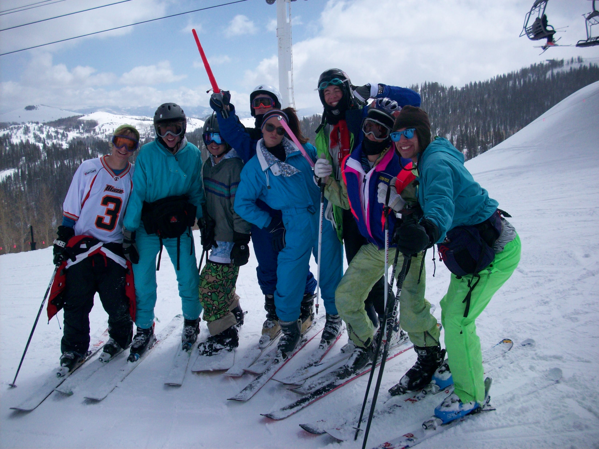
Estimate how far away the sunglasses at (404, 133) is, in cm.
342.0
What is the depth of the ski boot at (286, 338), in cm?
456.2
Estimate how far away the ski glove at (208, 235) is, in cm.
462.0
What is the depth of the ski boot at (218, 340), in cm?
462.0
